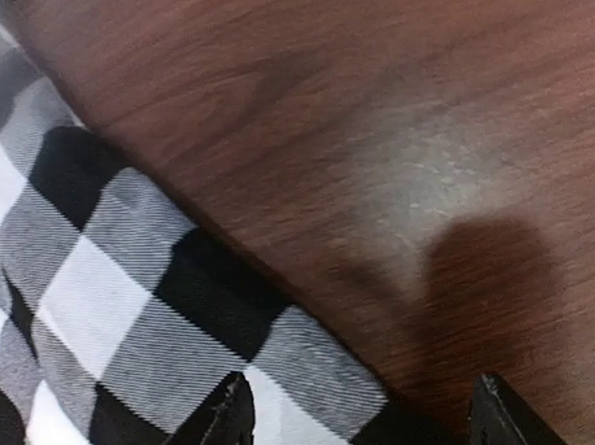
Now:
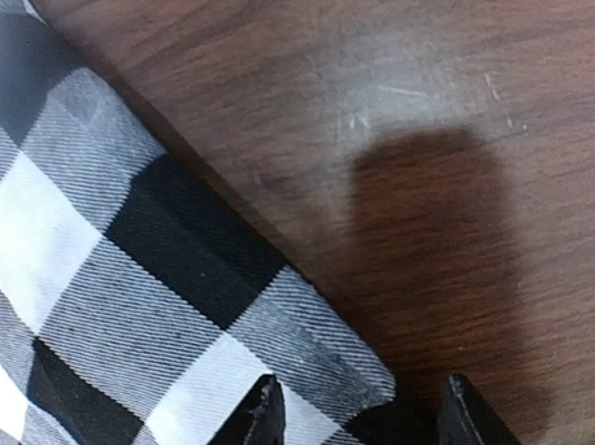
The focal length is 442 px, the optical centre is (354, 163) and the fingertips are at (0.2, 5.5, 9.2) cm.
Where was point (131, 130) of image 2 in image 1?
[169, 212]
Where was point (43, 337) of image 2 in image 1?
[103, 382]
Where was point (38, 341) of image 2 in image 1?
[99, 386]
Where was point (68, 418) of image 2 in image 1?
out of view
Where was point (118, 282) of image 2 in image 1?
[165, 331]
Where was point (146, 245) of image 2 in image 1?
[186, 299]
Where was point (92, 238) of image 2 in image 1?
[144, 297]
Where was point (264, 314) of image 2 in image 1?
[279, 345]
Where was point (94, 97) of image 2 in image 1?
[139, 189]
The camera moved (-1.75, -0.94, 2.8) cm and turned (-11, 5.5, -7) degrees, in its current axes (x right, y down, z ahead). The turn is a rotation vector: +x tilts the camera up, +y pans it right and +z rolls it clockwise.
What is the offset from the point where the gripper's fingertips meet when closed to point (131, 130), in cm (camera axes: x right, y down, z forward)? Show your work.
In image 1: (169, 212)
Lens distortion: too large to triangulate
Estimated depth ≈ 10.2 cm
Right of the camera ≈ -5.6 cm
Down from the camera ≈ -0.8 cm
From the fingertips = (right, down, depth) - fingertips = (-5.6, -0.8, 10.2) - (0.2, 5.5, 9.2) = (-5.8, -6.3, 1.0) cm
If I closed now, would that point be between the fingertips? no
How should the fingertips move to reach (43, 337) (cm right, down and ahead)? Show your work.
In image 1: (103, 382)
Lens distortion: large, but it mostly cancels out here
Without the rotation = (103, 382) rotated by (11, -5.5, 7) degrees = (43, 261)
Parallax in y = 261 - 337 = -76 px
Pixels from centre = 261 - 163 = 98 px
Depth = (focal length · move down - pixels from centre · move ahead) / parallax = (442 · (-0.94) - 98 · 2.8) / (-76) = (-415.48 - 274.4) / (-76) = -689.88 / (-76) = 9.1 cm
Right of the camera ≈ -8.3 cm
Down from the camera ≈ 4.7 cm
From the fingertips = (right, down, depth) - fingertips = (-8.3, 4.7, 9.1) - (0.2, 5.5, 9.2) = (-8.5, -0.8, -0.1) cm
If I closed now, would that point be between the fingertips? no
